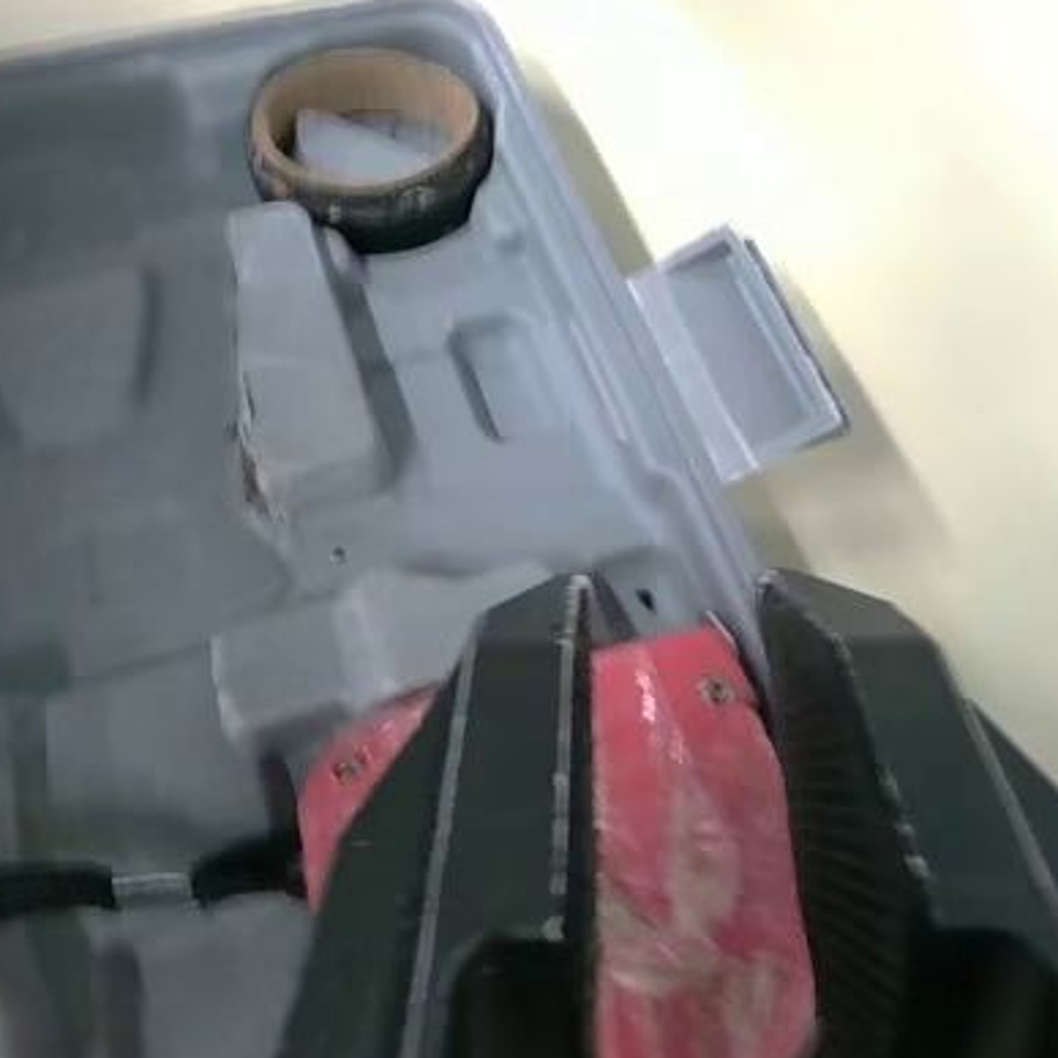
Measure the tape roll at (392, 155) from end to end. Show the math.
Physical span ≈ 4.1 cm
Opposite edges: (257, 95), (473, 191)
Apparent span = √((473 − 257)² + (191 − 95)²) = 236 px
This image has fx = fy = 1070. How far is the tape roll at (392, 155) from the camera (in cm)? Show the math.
Distance from the camera = focal length × physical span ÷ apparent span = 1070 × 4.1 ÷ 236 = 18.6 cm
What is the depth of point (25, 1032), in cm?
12.0
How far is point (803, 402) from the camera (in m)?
0.161
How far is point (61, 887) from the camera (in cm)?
12.6
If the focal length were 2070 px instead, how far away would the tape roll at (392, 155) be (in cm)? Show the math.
Distance from the camera = focal length × physical span ÷ apparent span = 2070 × 4.1 ÷ 236 = 36.0 cm
